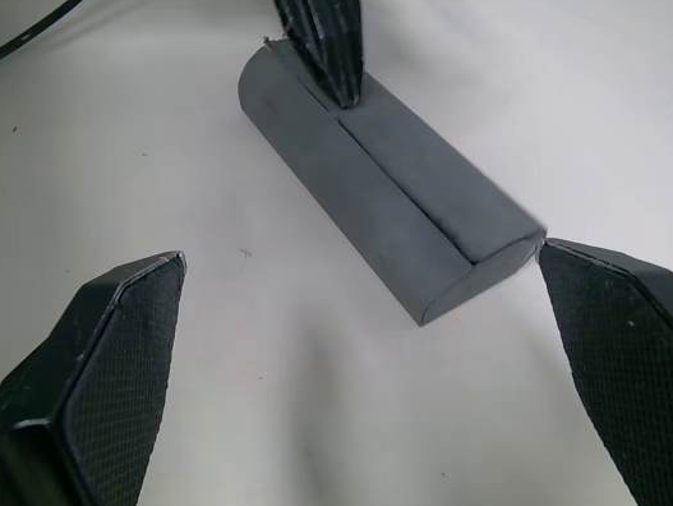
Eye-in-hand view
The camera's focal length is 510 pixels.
In the actual world, pixel <277, 419> is how far from pixel <327, 212>?
Answer: approx. 96 millimeters
Estimate depth: pixel <277, 419>.
Answer: approx. 167 millimeters
Pixel <277, 77> is how far from the camera?
Answer: approx. 229 millimeters
Any idea how far pixel <277, 77> is from pixel <429, 335>?
Answer: approx. 133 millimeters
What's the camera's distance to pixel <40, 360>?
Answer: approx. 60 millimeters
Can you measure pixel <40, 360> to pixel <378, 335>?
Answer: approx. 144 millimeters
So which is further, pixel <327, 212> or pixel <429, 335>?
Answer: pixel <327, 212>
